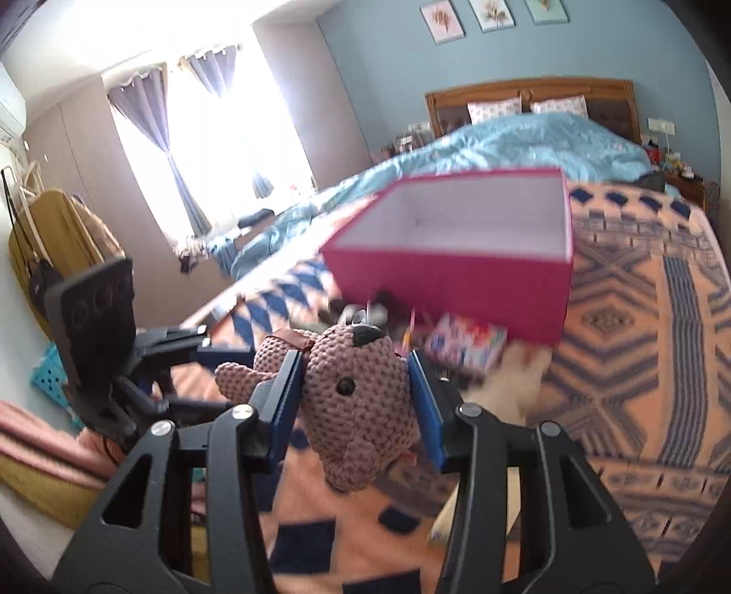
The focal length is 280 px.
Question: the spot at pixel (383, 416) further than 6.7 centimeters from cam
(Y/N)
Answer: Y

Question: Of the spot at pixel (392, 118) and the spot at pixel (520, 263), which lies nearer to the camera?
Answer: spot at pixel (520, 263)

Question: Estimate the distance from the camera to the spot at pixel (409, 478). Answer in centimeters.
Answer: 18.6

